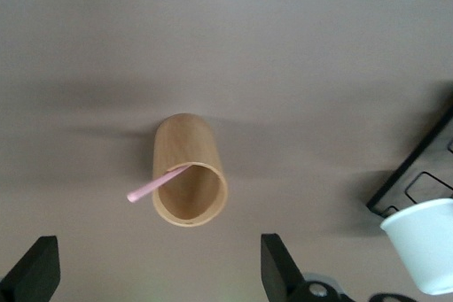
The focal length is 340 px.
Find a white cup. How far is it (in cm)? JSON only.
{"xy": [430, 245], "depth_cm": 39.2}
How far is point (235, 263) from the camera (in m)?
0.571
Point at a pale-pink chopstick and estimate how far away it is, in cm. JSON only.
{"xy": [155, 186], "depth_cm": 33.5}
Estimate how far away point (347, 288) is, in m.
0.607
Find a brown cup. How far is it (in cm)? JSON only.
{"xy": [186, 143], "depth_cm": 37.9}
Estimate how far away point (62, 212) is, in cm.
51.2
